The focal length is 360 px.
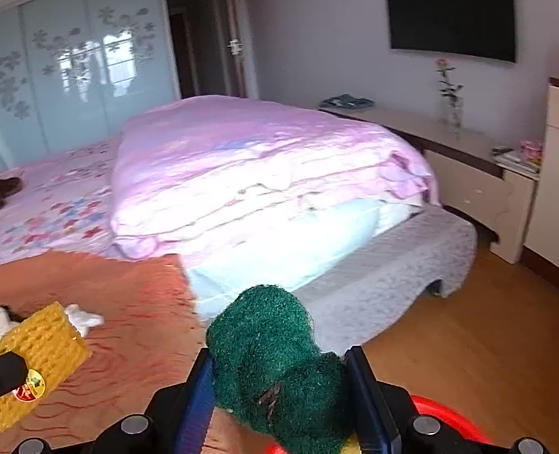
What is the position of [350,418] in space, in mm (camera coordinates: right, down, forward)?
(21, 56, 93)

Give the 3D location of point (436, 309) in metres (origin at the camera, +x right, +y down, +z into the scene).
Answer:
(0.532, 0.268, 1.115)

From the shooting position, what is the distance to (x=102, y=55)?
118.28 inches

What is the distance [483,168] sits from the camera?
1.33 m

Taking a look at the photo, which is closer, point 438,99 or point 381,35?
point 438,99

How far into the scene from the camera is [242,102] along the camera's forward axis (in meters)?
1.88

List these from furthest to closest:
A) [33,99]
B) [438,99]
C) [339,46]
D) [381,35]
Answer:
[33,99] → [339,46] → [381,35] → [438,99]

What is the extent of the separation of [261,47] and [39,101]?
98.10 inches

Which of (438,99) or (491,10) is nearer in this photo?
(491,10)

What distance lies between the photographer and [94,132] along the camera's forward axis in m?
3.27

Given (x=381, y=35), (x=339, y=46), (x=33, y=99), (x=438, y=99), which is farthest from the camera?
(x=33, y=99)

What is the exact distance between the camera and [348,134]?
3.123ft

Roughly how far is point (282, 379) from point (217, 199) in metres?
0.72

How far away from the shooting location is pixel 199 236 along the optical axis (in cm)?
78.3

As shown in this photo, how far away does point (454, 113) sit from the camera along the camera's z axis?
1.65 meters

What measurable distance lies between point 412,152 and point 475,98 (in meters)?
0.99

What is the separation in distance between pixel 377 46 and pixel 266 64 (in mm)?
1944

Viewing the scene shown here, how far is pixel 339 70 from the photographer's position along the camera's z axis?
270.4 cm

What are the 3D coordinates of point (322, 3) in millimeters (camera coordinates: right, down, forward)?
(343, -1860, 2541)

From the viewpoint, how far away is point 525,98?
1.34 m

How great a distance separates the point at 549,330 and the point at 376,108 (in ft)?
5.99

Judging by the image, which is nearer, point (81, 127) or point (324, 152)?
point (324, 152)

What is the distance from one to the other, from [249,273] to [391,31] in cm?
192.2
